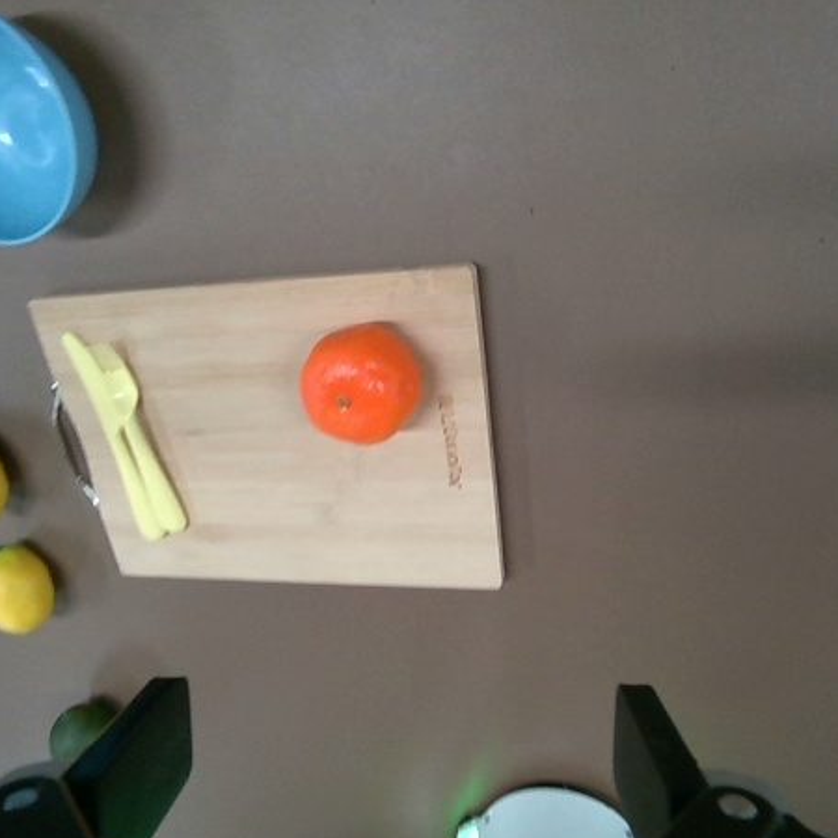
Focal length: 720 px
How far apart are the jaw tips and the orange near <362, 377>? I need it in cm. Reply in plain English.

Right now, the orange near <362, 377> is 29.4 centimeters from the gripper tips.

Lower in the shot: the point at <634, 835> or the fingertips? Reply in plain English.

The point at <634, 835> is lower in the shot.

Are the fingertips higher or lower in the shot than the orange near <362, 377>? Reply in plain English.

The fingertips are lower in the shot.

